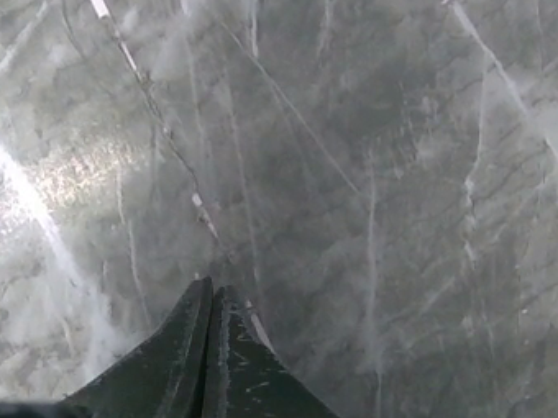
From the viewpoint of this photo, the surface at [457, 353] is 165 millimeters away.
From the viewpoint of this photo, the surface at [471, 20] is 155 millimeters away.
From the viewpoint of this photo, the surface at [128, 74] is 145 millimeters away.
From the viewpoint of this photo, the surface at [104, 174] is 147 millimeters away.
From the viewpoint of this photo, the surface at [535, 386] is 169 millimeters away.
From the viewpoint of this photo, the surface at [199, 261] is 153 millimeters away.
